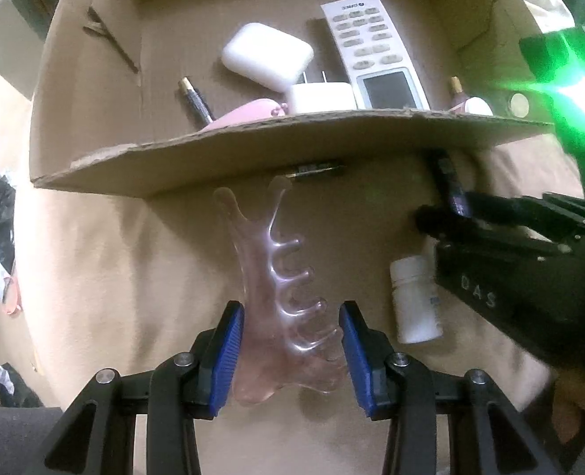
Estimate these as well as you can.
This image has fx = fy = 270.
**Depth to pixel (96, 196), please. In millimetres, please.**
152 mm

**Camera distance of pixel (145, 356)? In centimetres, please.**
14 cm

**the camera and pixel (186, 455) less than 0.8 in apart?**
no

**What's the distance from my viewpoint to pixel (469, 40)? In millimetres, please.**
157 mm

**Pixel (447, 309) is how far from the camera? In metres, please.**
0.15 m

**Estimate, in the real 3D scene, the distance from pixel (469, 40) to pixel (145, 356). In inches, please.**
14 in

